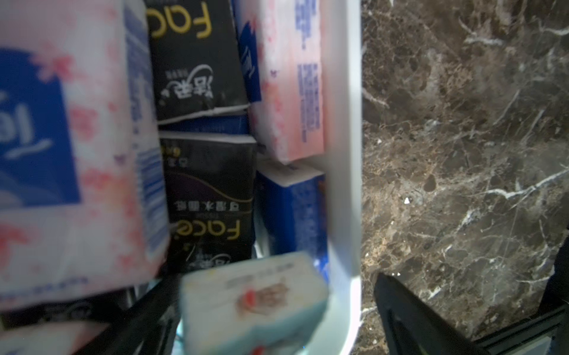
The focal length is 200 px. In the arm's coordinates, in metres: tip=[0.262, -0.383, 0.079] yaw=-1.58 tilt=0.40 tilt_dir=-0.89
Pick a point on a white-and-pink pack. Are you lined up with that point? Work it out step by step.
White-and-pink pack: at (277, 25)
Spot straight below the gripper: (279, 285)
Gap right in the image ≈ 0.000 m
Gap up in the image ≈ 0.105 m
Image right, in the arm's axes = (cos(yaw), sin(yaw)) = (cos(-1.58), sin(-1.58)) = (-0.009, -1.000)
Image up, in the arm's axes = (-sin(yaw), cos(yaw)) = (1.000, -0.009)
Move = gap right × image right + gap up × image up = 0.000 × (-0.009, -1.000) + 0.105 × (1.000, -0.009) = (0.105, -0.001) m
Goal = tip + move = (0.262, -0.383) + (0.105, -0.001) = (0.367, -0.384) m
Length of the move = √(0.105² + (-0.001)²) = 0.105 m
Lined up (within 0.02 m)? 0.105 ≥ 0.02, so no
